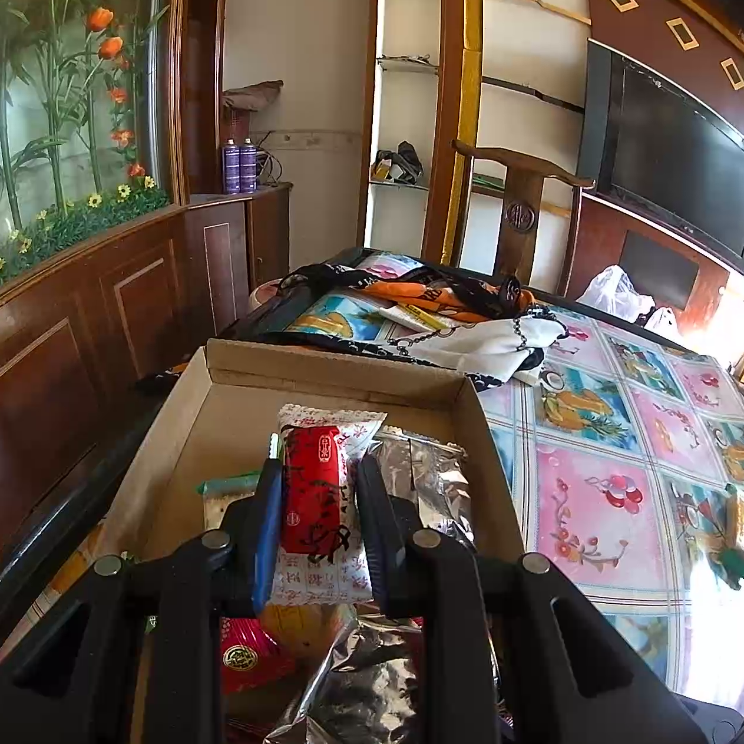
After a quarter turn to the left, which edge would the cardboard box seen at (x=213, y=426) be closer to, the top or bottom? bottom
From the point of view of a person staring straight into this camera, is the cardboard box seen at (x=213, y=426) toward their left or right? right
